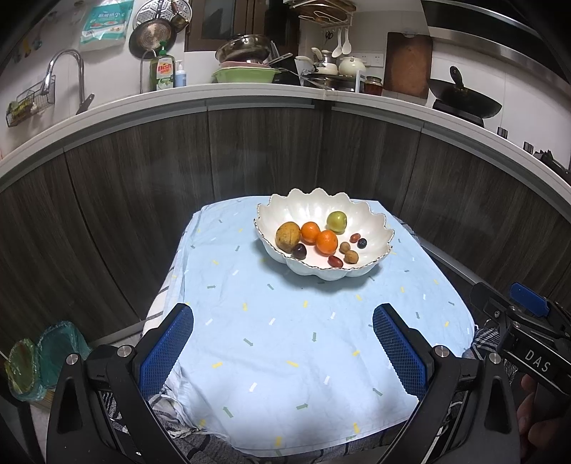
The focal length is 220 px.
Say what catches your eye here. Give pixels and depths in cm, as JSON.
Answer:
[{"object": "pale blue cloth", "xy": [286, 343], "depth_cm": 28.6}, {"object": "green apple", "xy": [336, 221], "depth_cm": 47.6}, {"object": "brownish mango", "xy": [287, 231], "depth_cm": 43.5}, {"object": "bowl", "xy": [371, 218], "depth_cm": 47.6}]

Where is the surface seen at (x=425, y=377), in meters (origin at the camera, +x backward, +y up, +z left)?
(-0.056, -0.049, -0.052)

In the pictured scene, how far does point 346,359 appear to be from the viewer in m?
0.26

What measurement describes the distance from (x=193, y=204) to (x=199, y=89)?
0.33m

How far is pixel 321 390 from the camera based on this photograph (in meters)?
0.23

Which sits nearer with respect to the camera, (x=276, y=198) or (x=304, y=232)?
(x=304, y=232)

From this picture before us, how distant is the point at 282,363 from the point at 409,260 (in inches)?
13.92

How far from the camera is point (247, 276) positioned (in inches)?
15.25

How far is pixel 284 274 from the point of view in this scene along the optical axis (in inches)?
15.64

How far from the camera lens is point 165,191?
0.53 metres

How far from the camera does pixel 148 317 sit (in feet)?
0.97

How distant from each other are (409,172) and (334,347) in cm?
54.3

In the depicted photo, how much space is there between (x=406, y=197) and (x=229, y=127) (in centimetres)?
56.7

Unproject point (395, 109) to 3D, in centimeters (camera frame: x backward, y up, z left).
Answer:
(-48.1, 38.1, -32.0)

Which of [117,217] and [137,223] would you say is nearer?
[117,217]

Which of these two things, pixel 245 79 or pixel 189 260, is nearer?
pixel 189 260

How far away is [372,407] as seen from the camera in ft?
0.66

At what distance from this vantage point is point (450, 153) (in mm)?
422
